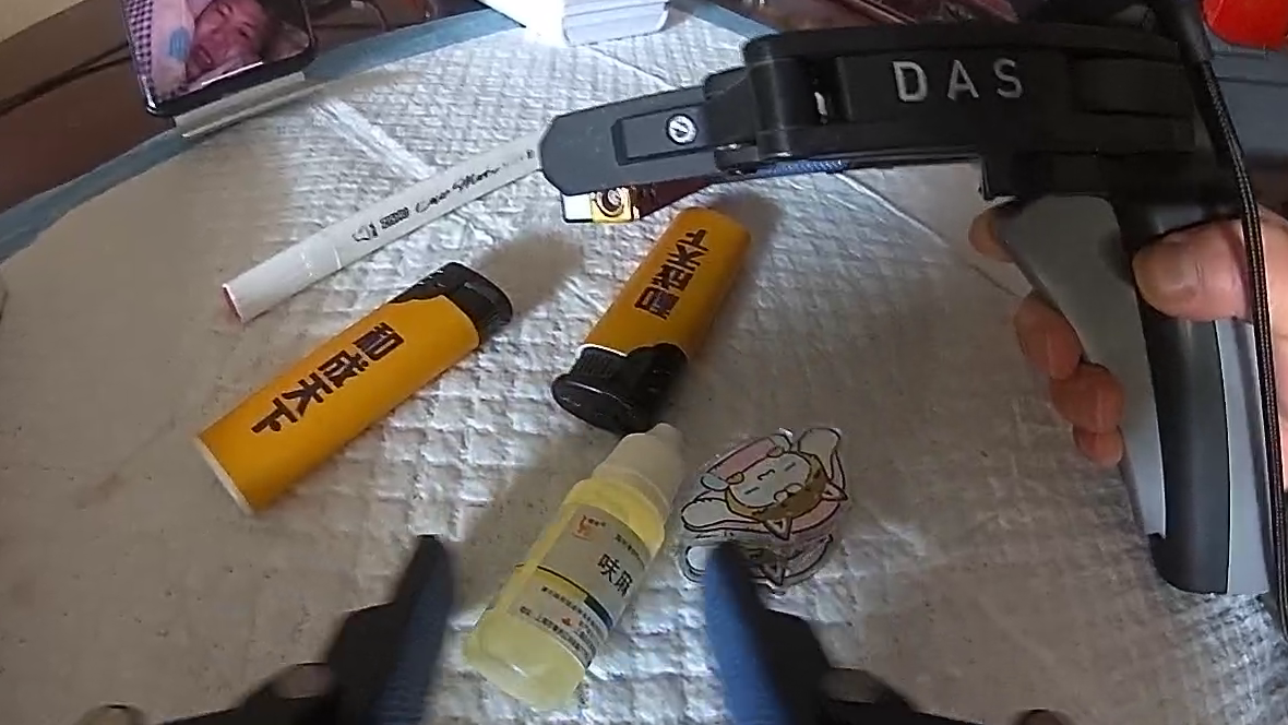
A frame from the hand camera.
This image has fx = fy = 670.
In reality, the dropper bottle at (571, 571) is 1.9cm wide.
